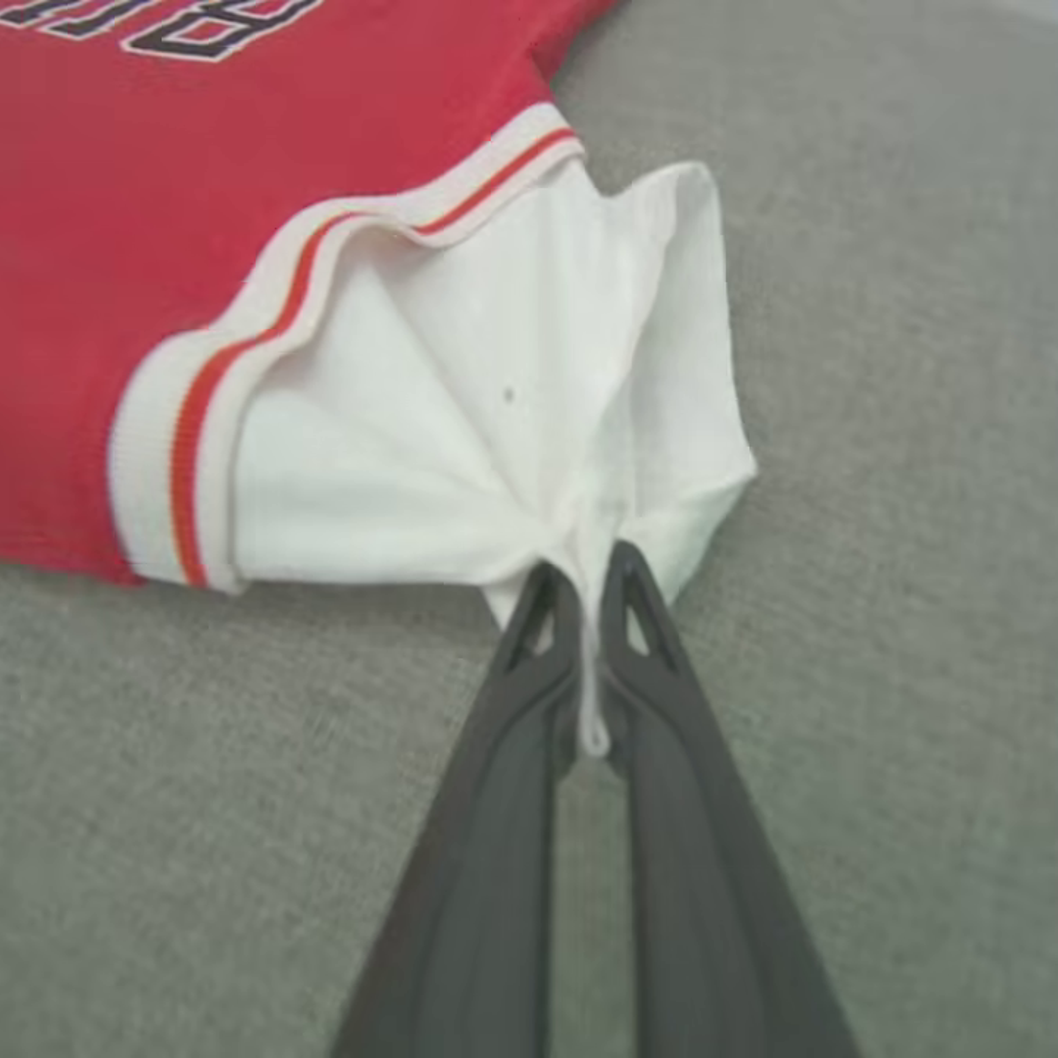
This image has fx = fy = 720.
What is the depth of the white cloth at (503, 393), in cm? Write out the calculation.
Real size ≈ 9.4 cm
Endpoints: (260, 387), (735, 399)
Apparent size = √((735 − 260)² + (399 − 387)²) = 475 px
Depth = focal length × real size ÷ apparent size = 720 × 9.4 ÷ 475 = 14.2 cm
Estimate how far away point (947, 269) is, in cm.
20.6
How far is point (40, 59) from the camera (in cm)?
19.0
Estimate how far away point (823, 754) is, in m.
0.135
